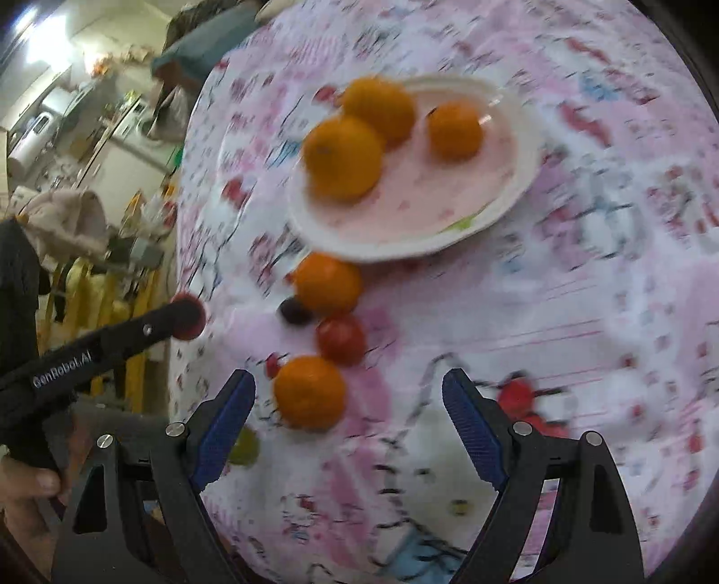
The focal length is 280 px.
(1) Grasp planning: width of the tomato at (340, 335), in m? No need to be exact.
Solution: 0.03 m
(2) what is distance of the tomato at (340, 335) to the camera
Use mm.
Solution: 158 mm
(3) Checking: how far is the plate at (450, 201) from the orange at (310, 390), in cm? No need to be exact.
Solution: 15 cm
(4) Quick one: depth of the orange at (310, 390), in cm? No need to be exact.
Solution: 14 cm
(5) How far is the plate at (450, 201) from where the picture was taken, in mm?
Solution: 166 mm
